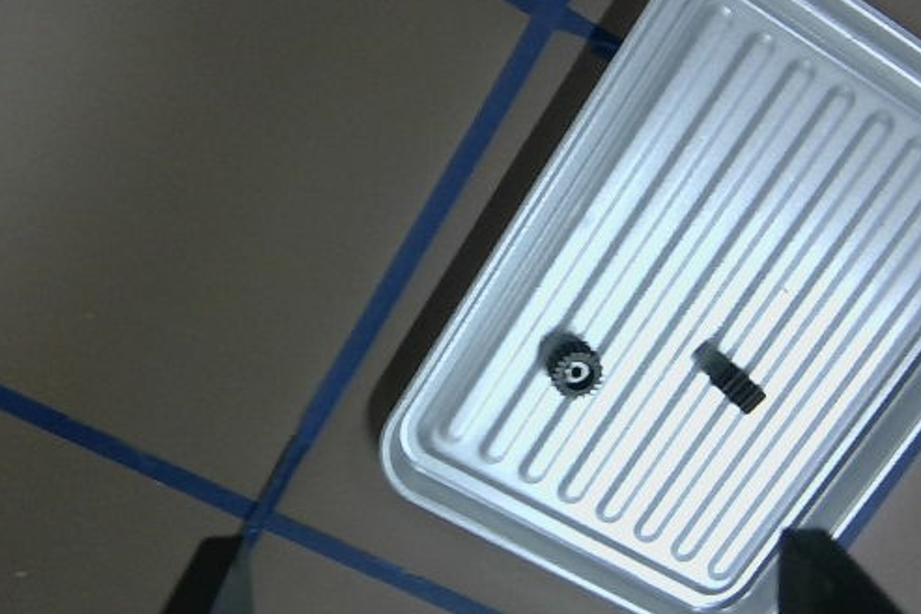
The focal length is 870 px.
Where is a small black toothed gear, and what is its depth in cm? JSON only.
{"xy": [572, 362], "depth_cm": 34.9}
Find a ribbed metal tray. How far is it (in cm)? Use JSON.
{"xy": [779, 185], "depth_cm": 34.8}
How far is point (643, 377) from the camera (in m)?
0.364
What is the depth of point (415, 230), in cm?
34.4
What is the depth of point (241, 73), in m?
0.327
